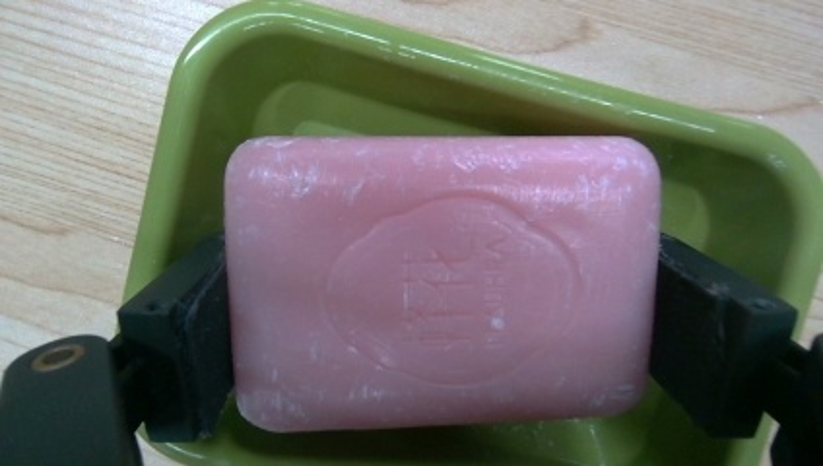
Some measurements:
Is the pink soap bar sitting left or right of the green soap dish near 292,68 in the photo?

right

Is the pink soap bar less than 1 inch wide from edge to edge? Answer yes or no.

no

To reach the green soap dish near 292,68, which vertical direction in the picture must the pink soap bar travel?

up

